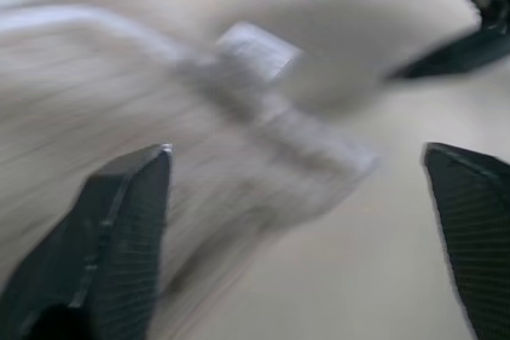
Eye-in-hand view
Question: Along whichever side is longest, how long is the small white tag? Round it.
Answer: 4 centimeters

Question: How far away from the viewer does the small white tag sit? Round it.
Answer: 25 centimeters

